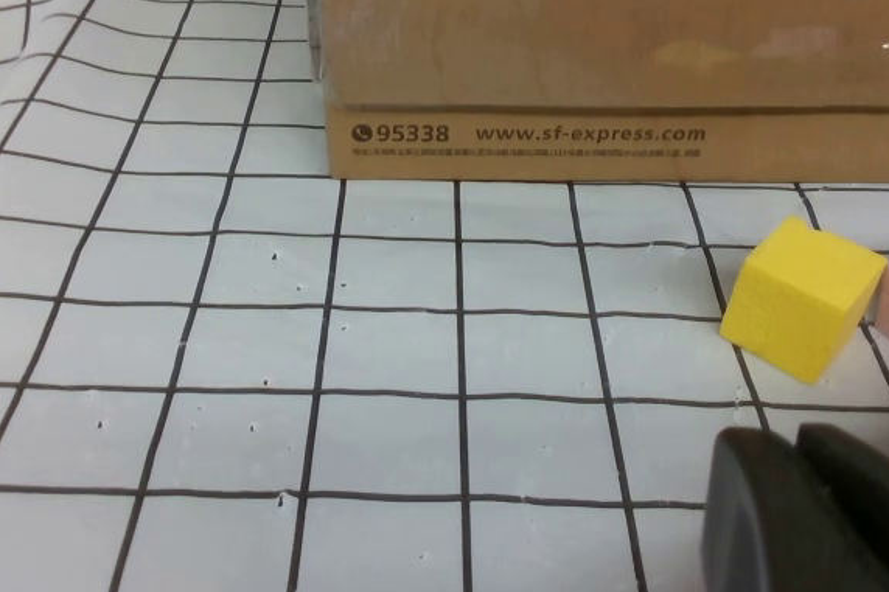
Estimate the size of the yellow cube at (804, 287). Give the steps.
Actual size ≈ 5.0 cm
Edge pixels: (768, 360), (831, 234)
Apparent size = √((831 - 768)² + (360 - 234)²) = 141 px
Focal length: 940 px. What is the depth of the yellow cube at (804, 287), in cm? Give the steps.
Depth = focal length · actual size / apparent size = 940 · 5.0 / 141 = 33.3 cm
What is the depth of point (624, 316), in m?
0.36
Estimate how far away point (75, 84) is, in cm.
47.6
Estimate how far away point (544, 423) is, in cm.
31.8
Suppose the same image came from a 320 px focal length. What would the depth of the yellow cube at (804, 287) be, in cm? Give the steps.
Depth = focal length · actual size / apparent size = 320 · 5.0 / 141 = 11.3 cm
